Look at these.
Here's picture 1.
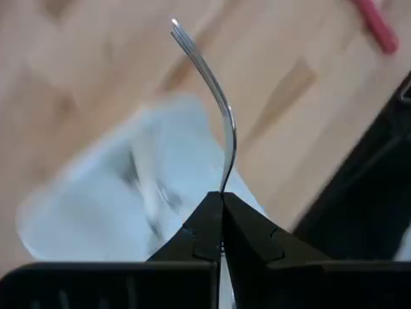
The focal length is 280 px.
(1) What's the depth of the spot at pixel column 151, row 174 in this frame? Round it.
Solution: 26 centimeters.
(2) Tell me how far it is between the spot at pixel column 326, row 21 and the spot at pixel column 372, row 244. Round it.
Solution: 31 centimeters.
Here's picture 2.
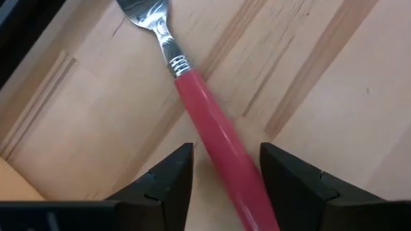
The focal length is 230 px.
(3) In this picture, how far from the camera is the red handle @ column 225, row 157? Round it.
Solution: 10 centimeters.
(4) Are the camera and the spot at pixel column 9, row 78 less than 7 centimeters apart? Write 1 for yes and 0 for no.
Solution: 0
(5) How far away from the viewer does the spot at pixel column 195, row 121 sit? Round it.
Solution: 11 centimeters.
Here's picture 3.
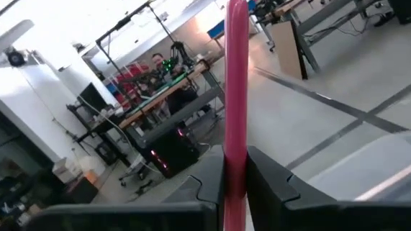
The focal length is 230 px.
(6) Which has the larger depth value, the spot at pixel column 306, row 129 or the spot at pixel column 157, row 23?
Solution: The spot at pixel column 157, row 23.
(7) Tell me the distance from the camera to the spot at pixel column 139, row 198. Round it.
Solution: 291 centimeters.
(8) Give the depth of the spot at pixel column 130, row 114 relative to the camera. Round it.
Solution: 302 centimeters.
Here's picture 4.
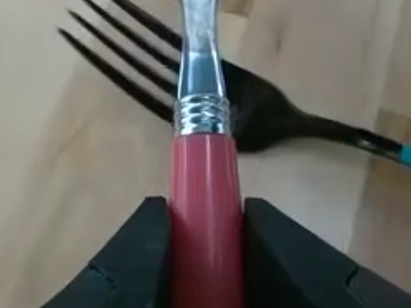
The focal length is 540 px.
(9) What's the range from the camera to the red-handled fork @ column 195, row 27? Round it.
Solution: 12 centimeters.
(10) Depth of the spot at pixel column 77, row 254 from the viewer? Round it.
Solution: 14 centimeters.
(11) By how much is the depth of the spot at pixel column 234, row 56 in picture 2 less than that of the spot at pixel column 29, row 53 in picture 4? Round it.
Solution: 5 centimeters.
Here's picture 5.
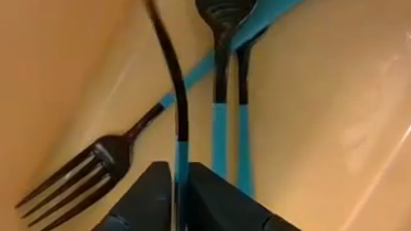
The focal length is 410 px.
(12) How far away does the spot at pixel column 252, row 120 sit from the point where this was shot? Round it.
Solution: 17 centimeters.
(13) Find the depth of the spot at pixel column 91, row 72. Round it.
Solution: 17 centimeters.
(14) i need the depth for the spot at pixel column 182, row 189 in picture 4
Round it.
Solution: 10 centimeters.
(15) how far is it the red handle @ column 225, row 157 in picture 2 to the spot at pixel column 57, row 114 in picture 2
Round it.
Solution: 9 centimeters.
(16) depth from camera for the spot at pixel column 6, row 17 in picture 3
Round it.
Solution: 402 centimeters.
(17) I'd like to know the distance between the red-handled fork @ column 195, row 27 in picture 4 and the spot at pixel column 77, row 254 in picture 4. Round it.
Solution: 7 centimeters.
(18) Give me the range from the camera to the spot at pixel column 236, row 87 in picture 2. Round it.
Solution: 11 centimeters.
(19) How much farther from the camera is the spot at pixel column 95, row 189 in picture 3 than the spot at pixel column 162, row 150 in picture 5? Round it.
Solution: 401 centimeters.
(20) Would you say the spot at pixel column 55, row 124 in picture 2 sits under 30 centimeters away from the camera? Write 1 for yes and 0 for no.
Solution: 1
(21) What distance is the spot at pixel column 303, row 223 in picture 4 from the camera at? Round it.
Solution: 14 centimeters.
